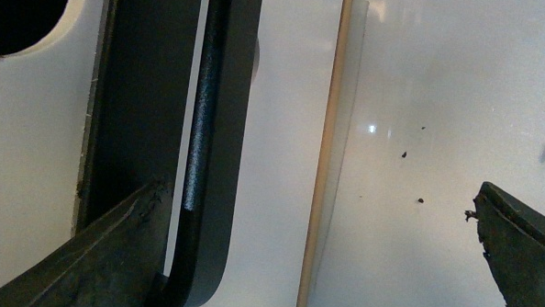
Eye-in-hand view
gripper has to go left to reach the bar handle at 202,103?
Yep.
